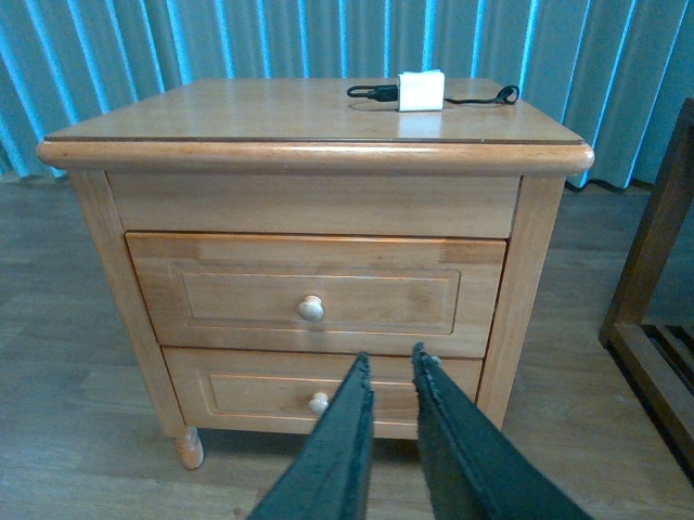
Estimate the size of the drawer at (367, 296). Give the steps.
Physical size ≈ 36.5 cm
Edges: (142, 291), (494, 299)
Size in pixels = √((494 − 142)² + (299 − 291)²) = 352 px
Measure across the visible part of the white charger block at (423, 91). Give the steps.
Physical size ≈ 4.7 cm
Edges: (399, 91), (444, 91)
Size in pixels = 444 − 399 = 45 px
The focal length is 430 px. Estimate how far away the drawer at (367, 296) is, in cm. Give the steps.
Distance = focal length × physical size / size in pixels = 430 × 36.5 / 352 = 44.6 cm
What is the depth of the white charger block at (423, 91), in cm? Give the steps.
Distance = focal length × physical size / size in pixels = 430 × 4.7 / 45 = 44.9 cm
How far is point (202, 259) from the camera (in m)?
0.429
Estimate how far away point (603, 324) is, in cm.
87.3
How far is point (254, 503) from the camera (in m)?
0.594
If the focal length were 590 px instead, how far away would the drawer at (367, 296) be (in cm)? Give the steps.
Distance = focal length × physical size / size in pixels = 590 × 36.5 / 352 = 61.2 cm
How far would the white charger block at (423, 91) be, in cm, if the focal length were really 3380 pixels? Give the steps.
Distance = focal length × physical size / size in pixels = 3380 × 4.7 / 45 = 353.0 cm
